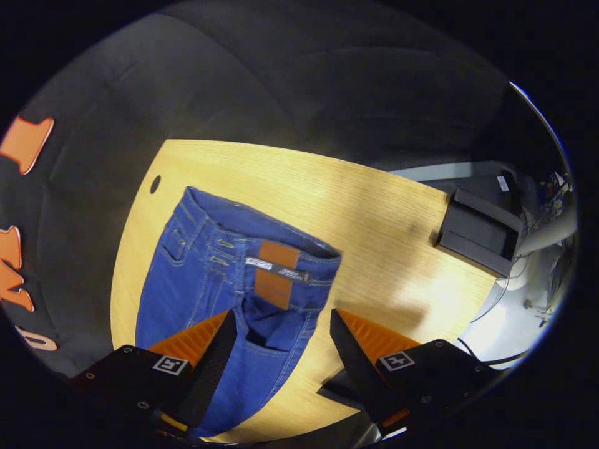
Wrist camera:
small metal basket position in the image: small metal basket not visible
distance from camera to the worktop at <375, 212>: 17.3 centimetres
pixel of the waist: <275, 249>
